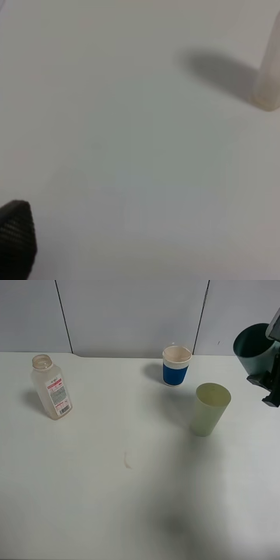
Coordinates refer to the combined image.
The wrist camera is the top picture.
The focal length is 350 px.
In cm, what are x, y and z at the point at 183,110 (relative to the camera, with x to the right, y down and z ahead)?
(5.6, -3.8, 45.7)

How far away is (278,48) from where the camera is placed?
38.7 centimetres

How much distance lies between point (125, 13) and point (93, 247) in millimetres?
385

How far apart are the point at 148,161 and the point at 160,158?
1.6 cm

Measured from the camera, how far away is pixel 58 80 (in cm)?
49.2

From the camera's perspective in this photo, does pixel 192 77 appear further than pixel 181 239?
Yes

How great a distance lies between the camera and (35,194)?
1.287 ft

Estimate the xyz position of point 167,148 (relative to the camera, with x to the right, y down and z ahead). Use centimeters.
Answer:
(3.3, 1.0, 42.3)

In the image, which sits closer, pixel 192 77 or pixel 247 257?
pixel 247 257

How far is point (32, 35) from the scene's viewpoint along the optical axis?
0.549 metres

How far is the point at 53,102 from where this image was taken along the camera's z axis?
0.468m

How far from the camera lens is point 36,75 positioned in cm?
49.7

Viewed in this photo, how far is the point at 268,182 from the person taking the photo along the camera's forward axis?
39.3cm

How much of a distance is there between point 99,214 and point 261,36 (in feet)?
1.208

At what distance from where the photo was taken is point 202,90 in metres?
0.476

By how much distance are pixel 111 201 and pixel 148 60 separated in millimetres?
226

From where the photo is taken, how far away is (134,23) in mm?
563

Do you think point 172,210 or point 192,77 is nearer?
point 172,210

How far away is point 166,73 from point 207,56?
0.071 meters

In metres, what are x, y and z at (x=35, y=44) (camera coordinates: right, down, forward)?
(-0.153, -0.141, 0.536)

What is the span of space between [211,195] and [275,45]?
0.594 feet
